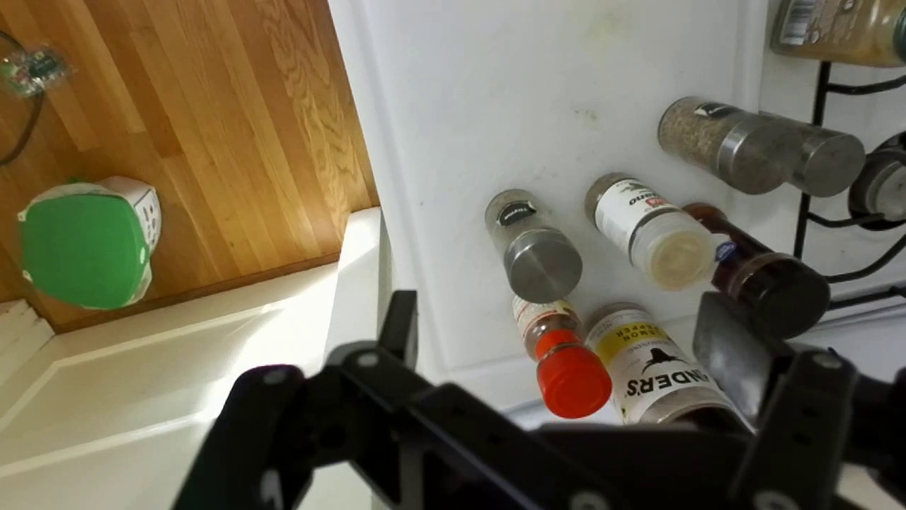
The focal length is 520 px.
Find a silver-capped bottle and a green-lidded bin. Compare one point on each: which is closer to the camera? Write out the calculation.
Silver-capped bottle: at (531, 244), depth ≈ 30.4 cm
Green-lidded bin: at (81, 244), depth ≈ 111.5 cm
Depths: 30.4 < 111.5
Closer to the camera: silver-capped bottle
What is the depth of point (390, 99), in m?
0.344
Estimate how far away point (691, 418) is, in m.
0.320
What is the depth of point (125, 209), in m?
1.116
